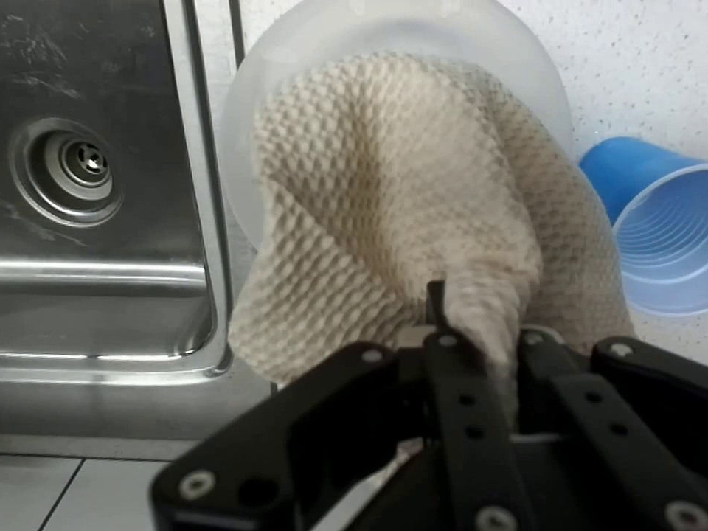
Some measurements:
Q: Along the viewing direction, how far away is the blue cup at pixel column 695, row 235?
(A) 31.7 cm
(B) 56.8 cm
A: (A)
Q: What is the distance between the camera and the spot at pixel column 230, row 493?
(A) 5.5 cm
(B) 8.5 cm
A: (B)
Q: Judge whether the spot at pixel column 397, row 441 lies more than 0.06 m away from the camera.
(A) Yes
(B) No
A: (A)
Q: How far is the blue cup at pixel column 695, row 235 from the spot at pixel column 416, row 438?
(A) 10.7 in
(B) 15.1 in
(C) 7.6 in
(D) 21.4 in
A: (A)
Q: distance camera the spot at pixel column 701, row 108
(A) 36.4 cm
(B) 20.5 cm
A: (A)
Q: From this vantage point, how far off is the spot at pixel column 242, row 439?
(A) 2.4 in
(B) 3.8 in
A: (B)
